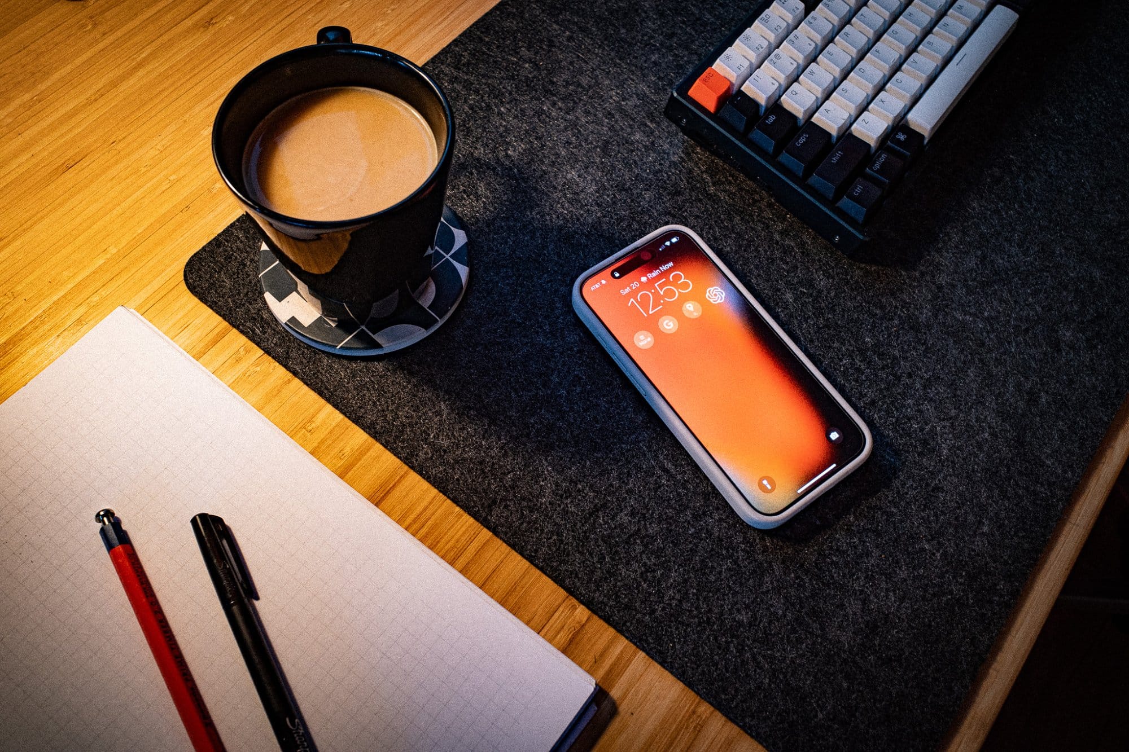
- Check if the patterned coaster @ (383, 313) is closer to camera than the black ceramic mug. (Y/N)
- N
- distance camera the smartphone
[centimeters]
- It's roughly 34.2 cm from the lens.
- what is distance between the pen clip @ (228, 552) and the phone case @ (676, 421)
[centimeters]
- Approximately 19.0 cm.
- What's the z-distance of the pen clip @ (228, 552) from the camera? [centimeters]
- 31.6 cm.
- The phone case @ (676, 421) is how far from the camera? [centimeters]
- About 33.4 cm from the camera.
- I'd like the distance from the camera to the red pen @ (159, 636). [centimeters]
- 30.2 cm, roughly.
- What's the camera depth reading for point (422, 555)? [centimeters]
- It's roughly 32.3 cm from the lens.
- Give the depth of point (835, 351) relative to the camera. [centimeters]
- I'd estimate 35.7 cm.
